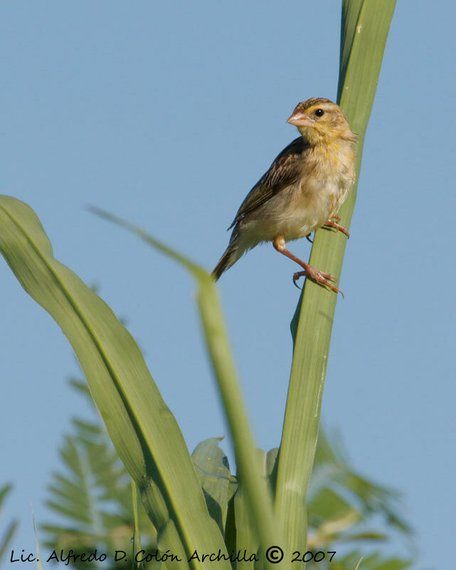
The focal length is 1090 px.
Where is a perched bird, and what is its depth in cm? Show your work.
Location: (298, 189)
Opposite edges: (217, 278), (342, 112)
Size in the image = √((342 − 217)² + (278 − 112)²) = 208 px
Physical size ≈ 10.0 cm
Distance from the camera = focal length × physical size ÷ size in the image = 1090 × 10.0 ÷ 208 = 52.4 cm
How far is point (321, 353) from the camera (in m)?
0.312
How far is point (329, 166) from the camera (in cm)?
51.0
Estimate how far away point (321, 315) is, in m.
0.321
